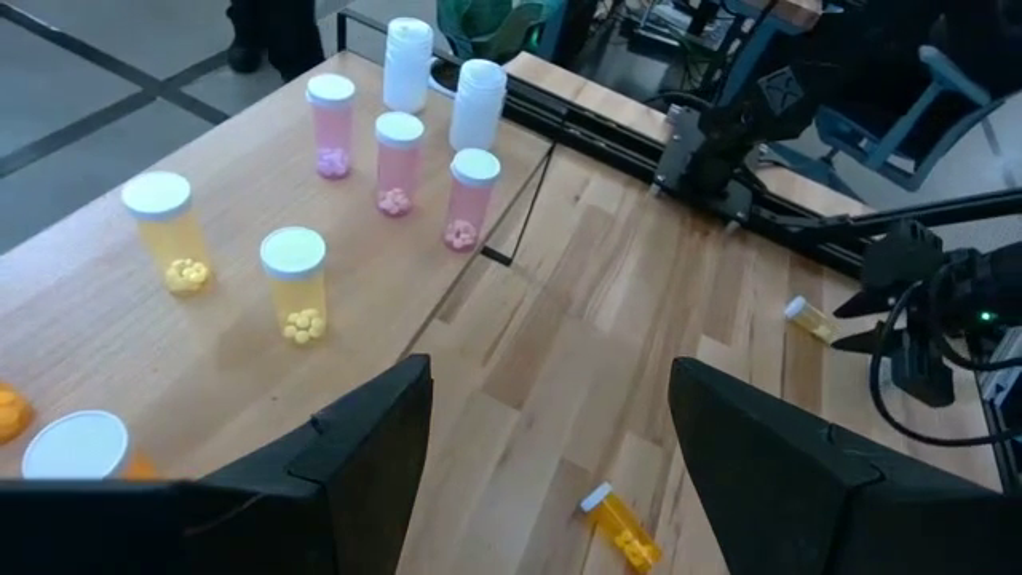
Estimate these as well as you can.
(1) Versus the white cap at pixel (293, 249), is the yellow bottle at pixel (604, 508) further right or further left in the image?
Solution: Right.
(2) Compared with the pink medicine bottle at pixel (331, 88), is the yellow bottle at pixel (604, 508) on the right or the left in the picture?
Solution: Right.
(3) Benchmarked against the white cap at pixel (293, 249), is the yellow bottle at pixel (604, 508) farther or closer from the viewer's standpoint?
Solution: Farther.
